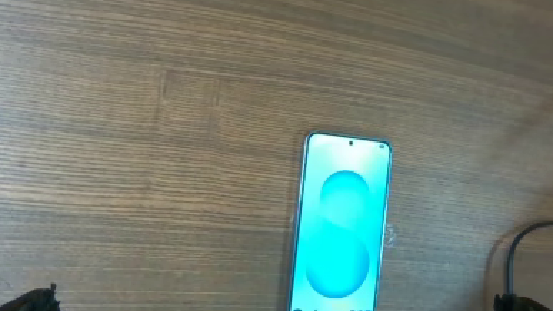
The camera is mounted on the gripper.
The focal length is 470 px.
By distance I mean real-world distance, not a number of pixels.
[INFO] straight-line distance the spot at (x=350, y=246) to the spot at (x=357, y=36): 6.4 inches
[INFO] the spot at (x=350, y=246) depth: 13.6 inches
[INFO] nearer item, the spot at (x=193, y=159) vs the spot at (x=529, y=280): the spot at (x=193, y=159)
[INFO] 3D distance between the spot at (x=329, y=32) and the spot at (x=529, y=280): 11.1 inches
